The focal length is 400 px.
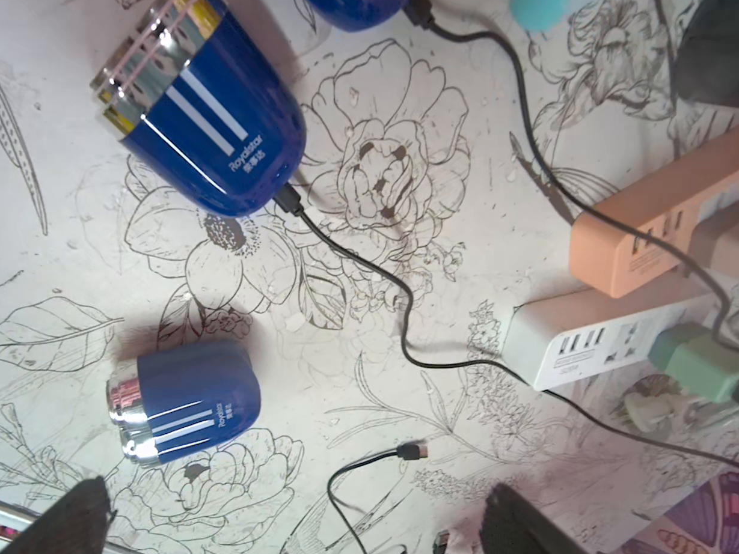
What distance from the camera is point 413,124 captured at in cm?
20.3

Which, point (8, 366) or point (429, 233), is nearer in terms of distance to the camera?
point (8, 366)

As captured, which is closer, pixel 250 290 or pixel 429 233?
pixel 250 290

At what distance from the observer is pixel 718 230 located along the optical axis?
284 mm

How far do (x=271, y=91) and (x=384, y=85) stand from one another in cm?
6.6

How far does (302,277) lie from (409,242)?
0.064 meters

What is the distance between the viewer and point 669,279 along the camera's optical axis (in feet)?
1.130

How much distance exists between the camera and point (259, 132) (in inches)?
5.45

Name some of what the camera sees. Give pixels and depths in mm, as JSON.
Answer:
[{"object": "blue electric shaver", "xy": [185, 407], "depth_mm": 174}]

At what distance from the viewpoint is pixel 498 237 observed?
0.264 meters

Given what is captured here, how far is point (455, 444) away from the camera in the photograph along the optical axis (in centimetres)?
35.7

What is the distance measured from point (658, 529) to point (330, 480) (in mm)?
674

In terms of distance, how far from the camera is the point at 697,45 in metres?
0.252

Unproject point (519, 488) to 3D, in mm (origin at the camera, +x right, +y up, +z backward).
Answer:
(148, -202, -448)

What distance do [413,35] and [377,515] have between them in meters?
0.341

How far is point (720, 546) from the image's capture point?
2.270 ft

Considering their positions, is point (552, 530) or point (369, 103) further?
point (369, 103)

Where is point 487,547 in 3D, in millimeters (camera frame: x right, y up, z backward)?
(26, -58, -100)
